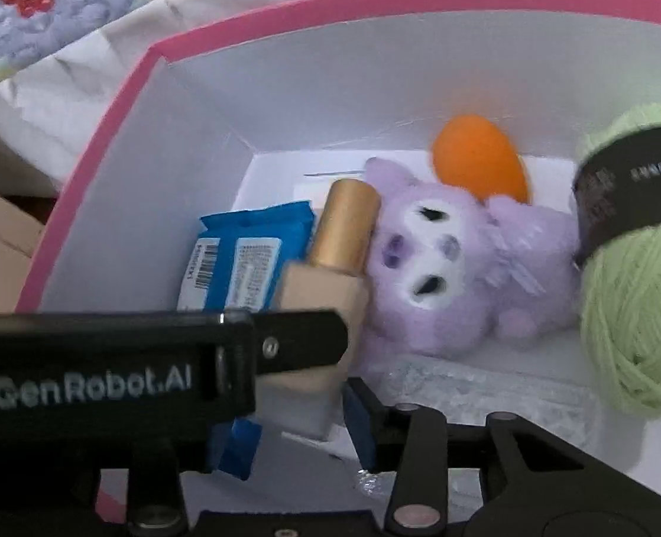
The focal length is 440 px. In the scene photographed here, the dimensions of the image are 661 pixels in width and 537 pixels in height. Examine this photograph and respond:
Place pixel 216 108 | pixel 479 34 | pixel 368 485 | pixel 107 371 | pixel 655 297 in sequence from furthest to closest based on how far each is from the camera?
pixel 216 108 → pixel 368 485 → pixel 479 34 → pixel 655 297 → pixel 107 371

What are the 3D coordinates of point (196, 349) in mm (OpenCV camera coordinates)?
(-24, 14, 76)

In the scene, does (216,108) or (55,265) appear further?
(216,108)

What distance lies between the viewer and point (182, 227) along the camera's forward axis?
0.236m

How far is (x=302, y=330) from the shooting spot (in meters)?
0.109

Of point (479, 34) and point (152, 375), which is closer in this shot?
point (152, 375)

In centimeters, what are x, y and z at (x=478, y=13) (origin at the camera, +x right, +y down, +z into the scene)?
(5.7, -9.3, 13.7)

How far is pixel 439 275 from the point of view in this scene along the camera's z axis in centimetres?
16.5

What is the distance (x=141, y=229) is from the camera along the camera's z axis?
0.209 m

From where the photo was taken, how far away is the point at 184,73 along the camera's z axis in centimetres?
21.1

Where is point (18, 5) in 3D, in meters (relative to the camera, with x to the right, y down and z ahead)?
(-0.197, -0.178, 0.196)

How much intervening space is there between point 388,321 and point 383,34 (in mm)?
116

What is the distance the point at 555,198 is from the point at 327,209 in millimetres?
110

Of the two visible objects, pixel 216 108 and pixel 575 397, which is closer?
pixel 575 397

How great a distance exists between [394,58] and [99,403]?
0.171 metres

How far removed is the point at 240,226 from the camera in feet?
0.716

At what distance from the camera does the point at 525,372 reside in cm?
15.9

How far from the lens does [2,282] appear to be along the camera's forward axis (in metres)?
0.295

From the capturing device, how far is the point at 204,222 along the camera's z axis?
0.787 feet

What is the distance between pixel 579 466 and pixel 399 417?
4.3cm

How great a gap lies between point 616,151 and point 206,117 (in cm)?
20.9

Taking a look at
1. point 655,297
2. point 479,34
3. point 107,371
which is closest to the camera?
point 107,371

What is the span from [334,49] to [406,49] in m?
0.032
